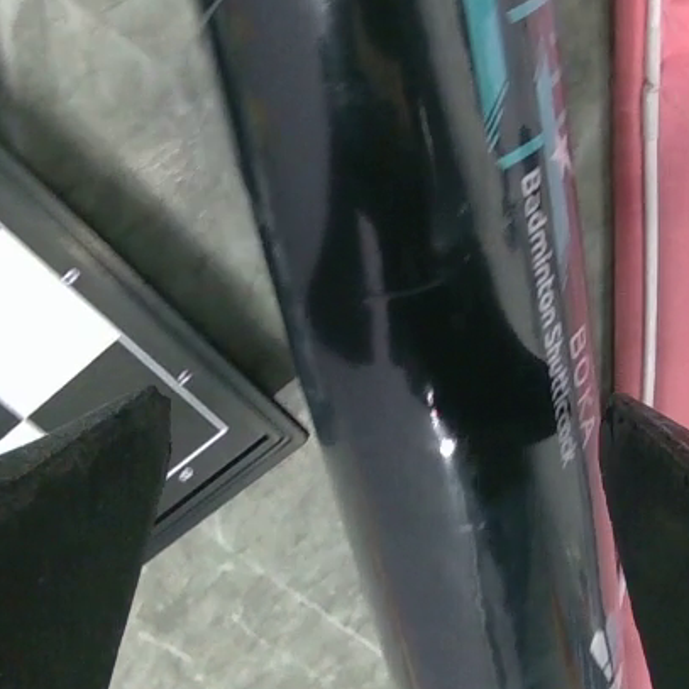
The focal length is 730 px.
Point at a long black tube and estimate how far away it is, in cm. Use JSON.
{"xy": [378, 2], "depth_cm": 10.9}
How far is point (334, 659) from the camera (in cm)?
25.4
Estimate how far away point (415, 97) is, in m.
0.115
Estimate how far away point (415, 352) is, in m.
0.133
